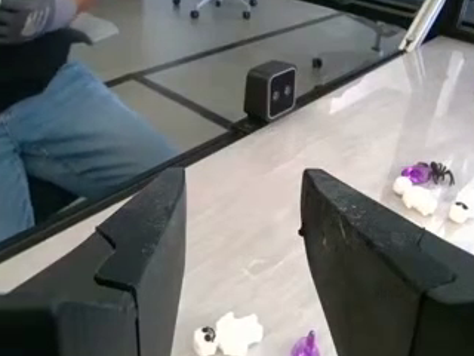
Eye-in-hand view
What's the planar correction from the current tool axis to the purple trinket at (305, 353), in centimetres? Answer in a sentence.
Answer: Shift it 3.6 cm right and 13.5 cm down.
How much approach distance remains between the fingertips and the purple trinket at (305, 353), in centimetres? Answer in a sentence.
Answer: The purple trinket at (305, 353) is 8.3 cm ahead.
